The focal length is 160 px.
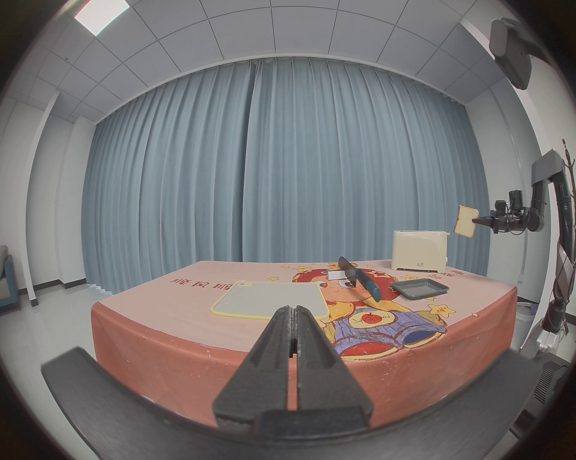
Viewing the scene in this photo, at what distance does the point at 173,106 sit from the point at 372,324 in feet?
7.86

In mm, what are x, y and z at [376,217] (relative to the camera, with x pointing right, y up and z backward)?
(785, 99, -1260)

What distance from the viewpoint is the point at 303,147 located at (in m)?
1.23

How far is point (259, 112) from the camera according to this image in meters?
1.23

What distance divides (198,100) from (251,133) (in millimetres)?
875

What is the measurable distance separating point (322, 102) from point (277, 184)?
3.176ft

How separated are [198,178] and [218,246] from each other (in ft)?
2.09

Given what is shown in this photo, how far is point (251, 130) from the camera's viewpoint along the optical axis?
1.21 metres

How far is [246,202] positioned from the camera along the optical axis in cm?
121.2

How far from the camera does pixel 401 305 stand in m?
0.28

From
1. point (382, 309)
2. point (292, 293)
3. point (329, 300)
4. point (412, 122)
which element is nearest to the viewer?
point (382, 309)

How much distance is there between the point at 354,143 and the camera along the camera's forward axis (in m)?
1.23

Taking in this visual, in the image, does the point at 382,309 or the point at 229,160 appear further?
the point at 229,160

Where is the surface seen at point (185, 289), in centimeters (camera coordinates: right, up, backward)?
(-29.1, -17.4, -38.4)

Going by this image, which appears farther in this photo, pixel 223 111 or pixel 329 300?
pixel 223 111

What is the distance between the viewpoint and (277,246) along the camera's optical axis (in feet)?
4.16

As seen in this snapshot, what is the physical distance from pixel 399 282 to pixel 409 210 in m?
1.24

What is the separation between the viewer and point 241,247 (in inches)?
49.57

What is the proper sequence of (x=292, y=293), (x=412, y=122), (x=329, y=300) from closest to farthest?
(x=329, y=300) < (x=292, y=293) < (x=412, y=122)

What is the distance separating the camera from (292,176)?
1232 millimetres

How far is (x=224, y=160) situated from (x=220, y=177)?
0.16 meters

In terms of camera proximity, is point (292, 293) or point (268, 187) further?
point (268, 187)

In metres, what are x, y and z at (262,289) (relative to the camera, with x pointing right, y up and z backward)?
(-0.070, -0.168, -0.415)
